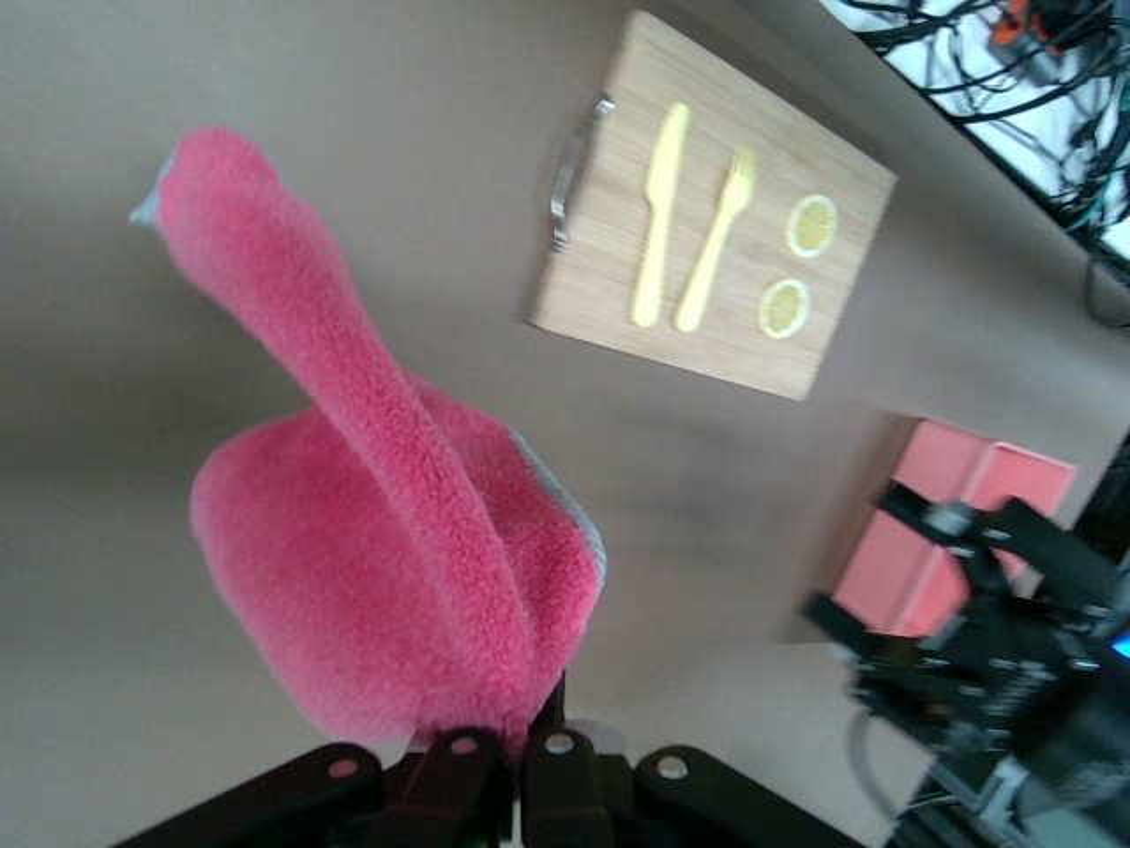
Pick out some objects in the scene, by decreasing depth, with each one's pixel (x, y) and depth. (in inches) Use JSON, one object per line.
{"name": "pink box", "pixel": [896, 582], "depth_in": 31.7}
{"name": "lemon slice", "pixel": [784, 306], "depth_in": 24.6}
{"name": "lemon slice", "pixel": [813, 221], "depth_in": 23.8}
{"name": "yellow fork", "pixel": [737, 193], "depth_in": 21.6}
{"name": "wooden cutting board", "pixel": [587, 287], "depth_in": 20.4}
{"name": "yellow knife", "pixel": [668, 149], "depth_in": 19.9}

